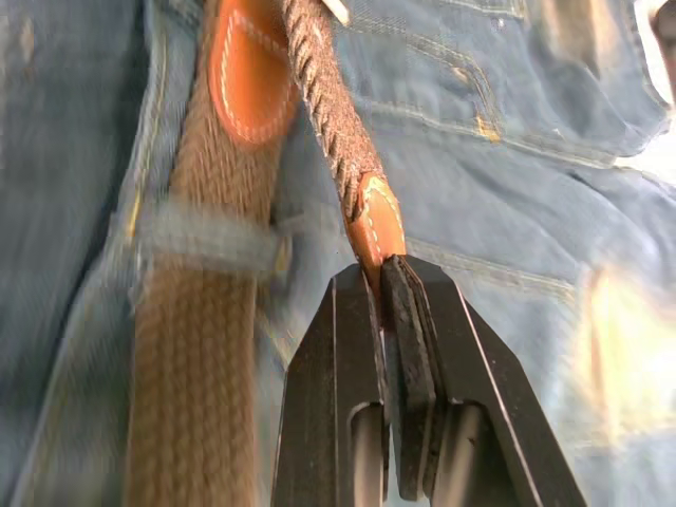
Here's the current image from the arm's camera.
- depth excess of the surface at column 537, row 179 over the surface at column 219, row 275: 0.10 m
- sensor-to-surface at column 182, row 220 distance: 0.13 m
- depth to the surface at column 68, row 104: 0.13 m
